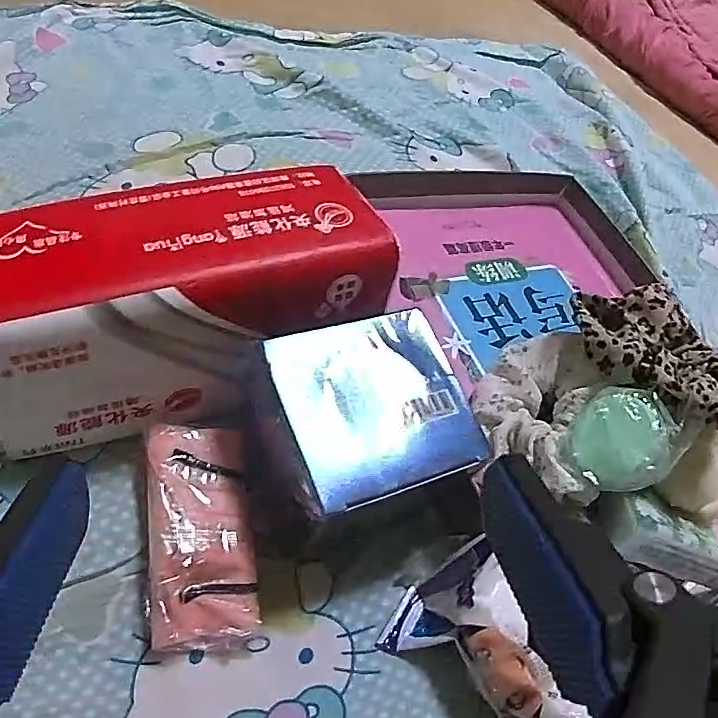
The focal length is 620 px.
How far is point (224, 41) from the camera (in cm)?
51.7
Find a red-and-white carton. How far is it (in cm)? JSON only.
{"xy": [108, 315], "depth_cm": 20.8}
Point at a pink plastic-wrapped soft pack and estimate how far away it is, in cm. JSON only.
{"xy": [203, 554], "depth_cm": 21.9}
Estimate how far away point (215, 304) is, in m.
0.226
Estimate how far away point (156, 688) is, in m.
0.195
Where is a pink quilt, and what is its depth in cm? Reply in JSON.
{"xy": [708, 44], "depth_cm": 73.5}
